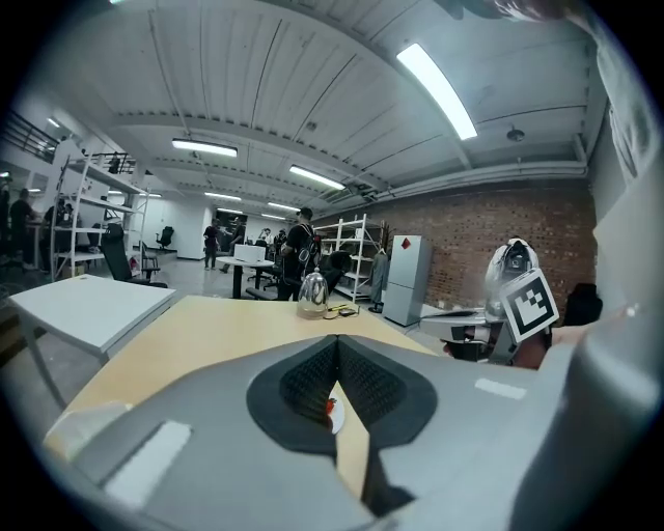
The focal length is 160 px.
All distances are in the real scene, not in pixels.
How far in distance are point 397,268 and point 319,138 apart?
250.6cm

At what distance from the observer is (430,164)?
7.433ft

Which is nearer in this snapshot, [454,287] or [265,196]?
[454,287]

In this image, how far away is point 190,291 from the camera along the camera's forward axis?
2406 millimetres

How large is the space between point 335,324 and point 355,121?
2.407 meters

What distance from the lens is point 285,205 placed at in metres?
5.059

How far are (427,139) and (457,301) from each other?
2.532m

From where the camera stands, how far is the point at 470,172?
164.4cm

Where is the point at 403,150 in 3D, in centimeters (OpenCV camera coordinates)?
(111.3, -179.1, 211.1)

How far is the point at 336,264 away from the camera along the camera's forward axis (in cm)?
114.4

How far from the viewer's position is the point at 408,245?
241.3 cm

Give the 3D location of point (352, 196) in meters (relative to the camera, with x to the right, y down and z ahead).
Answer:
(0.465, -1.676, 3.862)

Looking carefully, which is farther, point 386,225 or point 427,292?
point 386,225

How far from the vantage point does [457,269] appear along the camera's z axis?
220.7 cm

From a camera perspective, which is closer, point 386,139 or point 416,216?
point 386,139

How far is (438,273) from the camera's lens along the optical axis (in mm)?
2474

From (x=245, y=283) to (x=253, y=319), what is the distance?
3.442m
